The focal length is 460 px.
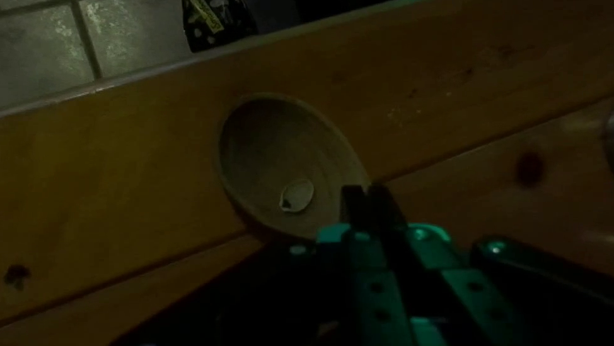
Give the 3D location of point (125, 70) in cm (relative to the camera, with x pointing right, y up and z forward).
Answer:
(-41.6, 23.5, 103.4)

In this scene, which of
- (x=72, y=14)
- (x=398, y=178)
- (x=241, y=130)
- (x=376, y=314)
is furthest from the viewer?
(x=72, y=14)

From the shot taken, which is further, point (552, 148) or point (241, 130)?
point (552, 148)

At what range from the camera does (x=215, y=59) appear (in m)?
0.21

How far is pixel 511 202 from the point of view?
0.804 ft

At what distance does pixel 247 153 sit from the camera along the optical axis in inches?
7.91

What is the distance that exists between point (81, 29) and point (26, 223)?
990mm

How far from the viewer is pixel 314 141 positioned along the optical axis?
207mm

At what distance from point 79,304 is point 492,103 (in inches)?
8.57

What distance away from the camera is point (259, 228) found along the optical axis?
0.682 feet

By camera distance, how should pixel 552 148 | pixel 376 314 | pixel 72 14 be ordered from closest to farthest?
pixel 376 314, pixel 552 148, pixel 72 14

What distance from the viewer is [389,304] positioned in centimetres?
9.4

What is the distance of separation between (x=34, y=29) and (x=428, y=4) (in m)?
1.04

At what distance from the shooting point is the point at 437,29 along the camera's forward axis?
24.0 cm

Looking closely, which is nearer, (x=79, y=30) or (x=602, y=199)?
(x=602, y=199)

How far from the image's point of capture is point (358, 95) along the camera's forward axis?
8.89 inches

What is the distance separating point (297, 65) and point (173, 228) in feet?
0.31

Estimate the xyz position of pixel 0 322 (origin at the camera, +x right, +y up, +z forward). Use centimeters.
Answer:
(-12.2, -5.9, 17.9)

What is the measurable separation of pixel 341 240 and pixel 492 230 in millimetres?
140

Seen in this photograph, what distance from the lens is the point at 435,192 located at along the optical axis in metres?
0.23

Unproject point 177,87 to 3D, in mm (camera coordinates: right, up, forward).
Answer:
(-58, 38, 204)

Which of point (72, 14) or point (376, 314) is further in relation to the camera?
point (72, 14)

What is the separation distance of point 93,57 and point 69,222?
37.85 inches
